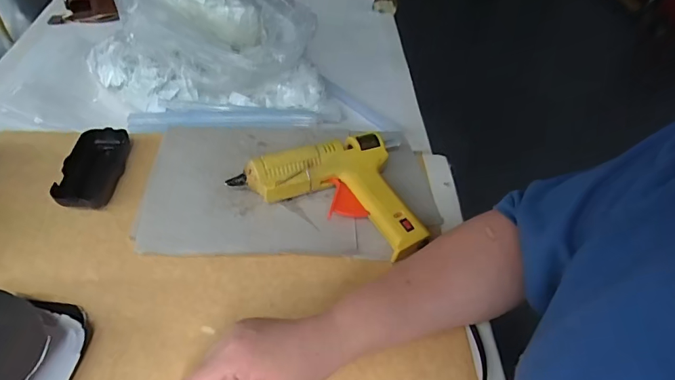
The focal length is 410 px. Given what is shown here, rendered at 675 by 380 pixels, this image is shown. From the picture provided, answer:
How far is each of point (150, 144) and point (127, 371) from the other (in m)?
0.264

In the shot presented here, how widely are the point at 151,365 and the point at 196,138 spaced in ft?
0.865

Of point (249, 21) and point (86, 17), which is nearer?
point (249, 21)

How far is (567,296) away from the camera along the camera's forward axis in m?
0.281

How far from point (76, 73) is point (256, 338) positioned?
0.637m

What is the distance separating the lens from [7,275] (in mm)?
369

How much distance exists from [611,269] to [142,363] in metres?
0.350

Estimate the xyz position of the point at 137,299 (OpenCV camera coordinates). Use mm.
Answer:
(-181, 100, 369)

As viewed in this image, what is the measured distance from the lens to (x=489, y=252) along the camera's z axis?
351mm

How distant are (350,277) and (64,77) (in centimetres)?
62.1

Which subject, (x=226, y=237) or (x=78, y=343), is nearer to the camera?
(x=78, y=343)

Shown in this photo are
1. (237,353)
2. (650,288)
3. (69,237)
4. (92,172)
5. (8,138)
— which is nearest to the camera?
(650,288)

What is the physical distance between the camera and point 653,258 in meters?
0.218

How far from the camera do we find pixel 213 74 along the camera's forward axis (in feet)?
1.960

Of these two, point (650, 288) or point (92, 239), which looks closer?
point (650, 288)

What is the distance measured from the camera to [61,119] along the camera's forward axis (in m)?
0.607

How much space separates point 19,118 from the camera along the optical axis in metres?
0.595

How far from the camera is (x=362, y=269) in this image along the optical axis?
405mm

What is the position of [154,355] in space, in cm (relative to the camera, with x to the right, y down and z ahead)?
(-15.4, 13.8, 34.0)

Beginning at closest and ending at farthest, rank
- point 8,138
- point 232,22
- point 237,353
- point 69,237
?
point 237,353 < point 69,237 < point 8,138 < point 232,22

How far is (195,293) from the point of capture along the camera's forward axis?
0.379m

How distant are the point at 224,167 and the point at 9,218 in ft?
0.711

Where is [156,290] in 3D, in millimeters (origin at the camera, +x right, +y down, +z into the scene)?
(-168, 93, 378)
